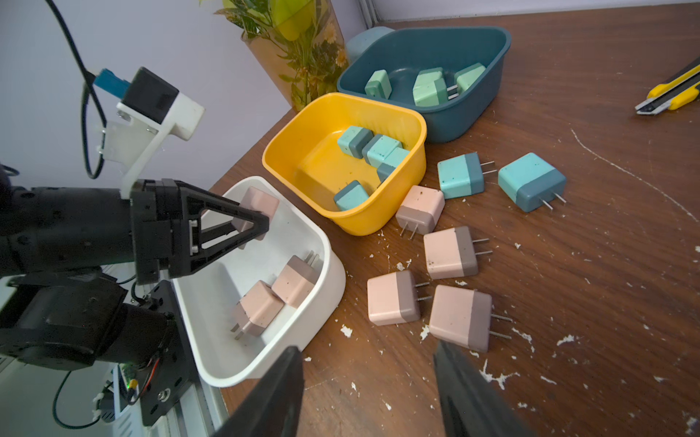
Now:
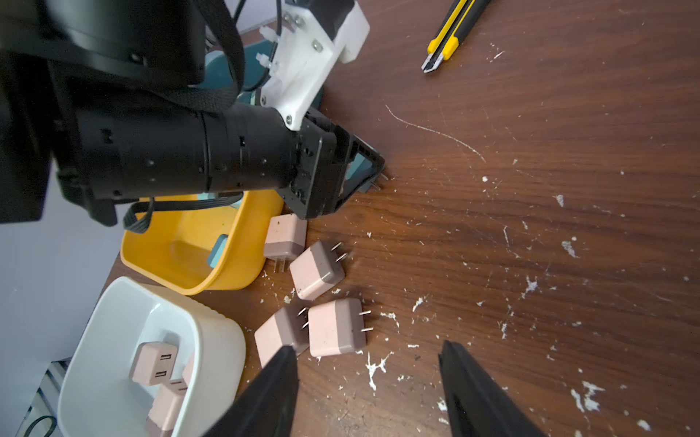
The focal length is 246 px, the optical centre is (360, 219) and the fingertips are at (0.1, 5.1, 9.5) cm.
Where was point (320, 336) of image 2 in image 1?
[446, 317]
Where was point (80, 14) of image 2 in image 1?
out of view
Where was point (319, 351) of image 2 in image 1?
[439, 330]
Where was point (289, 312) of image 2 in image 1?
[413, 278]
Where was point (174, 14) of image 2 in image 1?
out of view
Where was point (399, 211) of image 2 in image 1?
[564, 237]
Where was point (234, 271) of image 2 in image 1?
[365, 217]
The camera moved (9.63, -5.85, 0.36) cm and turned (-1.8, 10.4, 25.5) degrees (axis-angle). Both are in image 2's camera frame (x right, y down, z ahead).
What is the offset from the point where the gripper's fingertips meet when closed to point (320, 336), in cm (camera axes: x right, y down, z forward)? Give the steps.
In image 1: (446, 317)
Lens distortion: small
Without the rotation = (446, 317) rotated by (1.8, -10.4, -25.5) degrees = (429, 269)
Parallax in x = 429 - 320 = 109 px
Pixels from centre = 429 - 360 = 69 px
Depth = (focal length * move right - pixels from centre * move ahead) / parallax = (246 * 9.63 - 69 * 0.36) / 109 = (2368.98 - 24.84) / 109 = 2344.14 / 109 = 21.5 cm
Right of the camera: about -3.5 cm
Down from the camera: about 9.6 cm
Offset = (right, down, depth) - fingertips = (-3.5, 9.6, 21.5) - (0.1, 5.1, 9.5) = (-3.6, 4.5, 12.0) cm
Between the fingers? no
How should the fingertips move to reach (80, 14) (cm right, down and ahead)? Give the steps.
In image 1: out of view, so can't triangulate
Estimated depth: about 9.9 cm
Right of the camera: about -11.4 cm
Down from the camera: about -7.7 cm
Offset = (right, down, depth) - fingertips = (-11.4, -7.7, 9.9) - (0.1, 5.1, 9.5) = (-11.5, -12.8, 0.4) cm
Between the fingers? no
